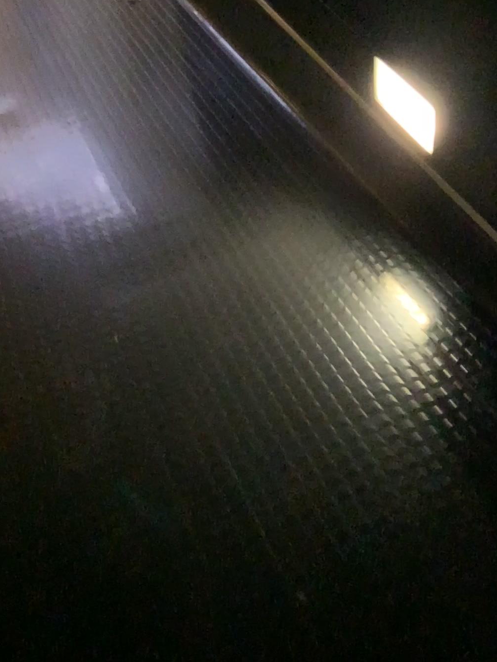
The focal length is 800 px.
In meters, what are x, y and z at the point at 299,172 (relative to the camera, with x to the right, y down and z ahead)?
(0.14, -0.44, 2.17)

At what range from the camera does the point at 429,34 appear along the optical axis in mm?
1510

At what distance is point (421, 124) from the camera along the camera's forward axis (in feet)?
5.61

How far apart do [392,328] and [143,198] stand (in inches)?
33.4

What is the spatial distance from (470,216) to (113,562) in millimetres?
965

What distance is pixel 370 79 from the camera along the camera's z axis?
73.1 inches

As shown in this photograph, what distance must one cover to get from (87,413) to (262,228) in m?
0.67

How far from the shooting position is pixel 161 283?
1921 mm

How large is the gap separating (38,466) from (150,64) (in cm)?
168

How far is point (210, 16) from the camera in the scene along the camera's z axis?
2.83 meters

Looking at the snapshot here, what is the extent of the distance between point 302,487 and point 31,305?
33.6 inches

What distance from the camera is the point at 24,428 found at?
166 centimetres

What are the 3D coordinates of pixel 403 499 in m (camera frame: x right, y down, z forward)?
(0.27, 0.30, 1.41)

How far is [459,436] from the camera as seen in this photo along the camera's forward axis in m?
1.49

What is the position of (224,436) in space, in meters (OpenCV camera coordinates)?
(-0.05, 0.21, 1.56)

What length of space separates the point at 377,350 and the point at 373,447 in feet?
0.82

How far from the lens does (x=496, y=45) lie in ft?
4.31

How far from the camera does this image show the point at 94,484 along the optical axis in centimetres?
153
